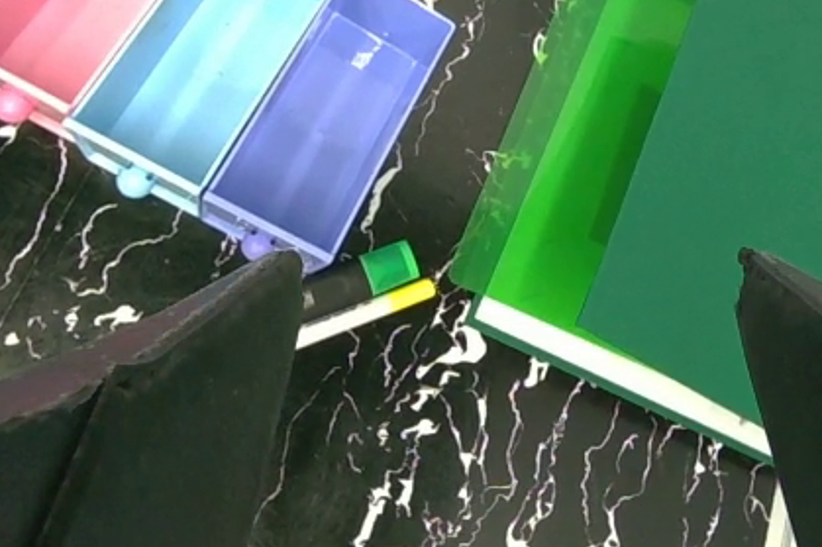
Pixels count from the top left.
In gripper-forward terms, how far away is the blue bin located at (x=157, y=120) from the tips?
24.1 centimetres

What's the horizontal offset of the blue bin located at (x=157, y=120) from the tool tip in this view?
21.8 centimetres to the left

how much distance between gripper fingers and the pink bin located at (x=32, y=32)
42.9 centimetres

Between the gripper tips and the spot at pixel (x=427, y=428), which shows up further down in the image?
the spot at pixel (x=427, y=428)

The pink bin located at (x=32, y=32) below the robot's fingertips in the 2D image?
no

